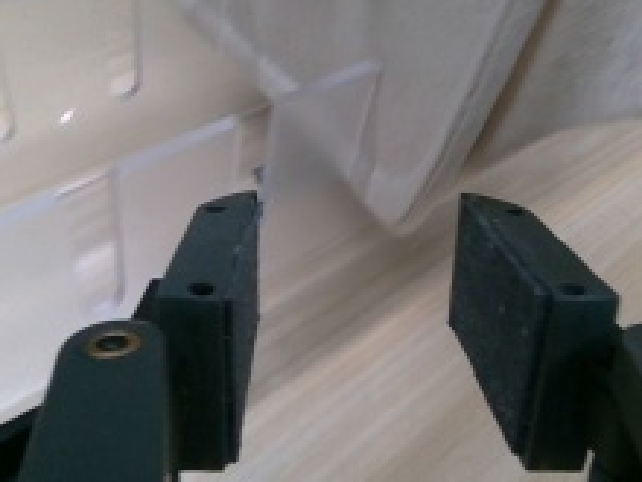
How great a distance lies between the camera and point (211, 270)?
0.09 m

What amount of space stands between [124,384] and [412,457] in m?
0.11

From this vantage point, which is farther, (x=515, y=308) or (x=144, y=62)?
(x=144, y=62)

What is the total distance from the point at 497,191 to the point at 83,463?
19.2 cm

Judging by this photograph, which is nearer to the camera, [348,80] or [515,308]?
[515,308]

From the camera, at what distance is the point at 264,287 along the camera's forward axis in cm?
18.9

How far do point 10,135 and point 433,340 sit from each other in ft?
0.44

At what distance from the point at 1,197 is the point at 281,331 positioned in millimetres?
93

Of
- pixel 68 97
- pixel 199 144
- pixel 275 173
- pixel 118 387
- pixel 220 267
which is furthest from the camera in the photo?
pixel 68 97

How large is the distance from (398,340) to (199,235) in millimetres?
101

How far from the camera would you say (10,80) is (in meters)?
0.16

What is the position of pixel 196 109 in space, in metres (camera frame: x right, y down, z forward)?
(-0.043, -0.045, 0.218)

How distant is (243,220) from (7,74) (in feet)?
0.33

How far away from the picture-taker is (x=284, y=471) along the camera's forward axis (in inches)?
6.19

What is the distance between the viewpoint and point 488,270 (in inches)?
3.96

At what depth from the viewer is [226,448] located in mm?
84

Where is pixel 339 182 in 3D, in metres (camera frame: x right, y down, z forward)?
(0.005, -0.016, 0.179)

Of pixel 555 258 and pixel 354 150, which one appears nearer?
pixel 555 258

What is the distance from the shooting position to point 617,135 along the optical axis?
252mm

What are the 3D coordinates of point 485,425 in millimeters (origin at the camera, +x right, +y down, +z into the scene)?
(44, 50, 171)

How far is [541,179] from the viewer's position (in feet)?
0.76

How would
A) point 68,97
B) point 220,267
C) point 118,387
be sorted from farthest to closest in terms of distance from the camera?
point 68,97 → point 220,267 → point 118,387

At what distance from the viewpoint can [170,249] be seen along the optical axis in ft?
0.48
